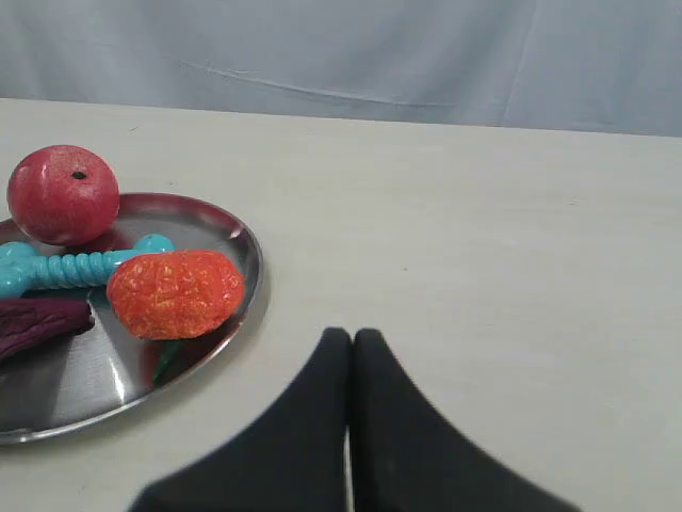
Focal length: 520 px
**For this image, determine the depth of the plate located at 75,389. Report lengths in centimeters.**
approx. 33.2 cm

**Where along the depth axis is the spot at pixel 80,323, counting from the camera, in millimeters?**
approx. 371 mm

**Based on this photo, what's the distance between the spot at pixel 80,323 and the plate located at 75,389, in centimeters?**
approx. 5.5 cm

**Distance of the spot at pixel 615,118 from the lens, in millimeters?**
approx. 946 mm

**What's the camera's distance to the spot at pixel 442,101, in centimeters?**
approx. 99.3 cm

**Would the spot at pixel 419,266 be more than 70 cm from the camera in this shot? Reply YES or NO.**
NO

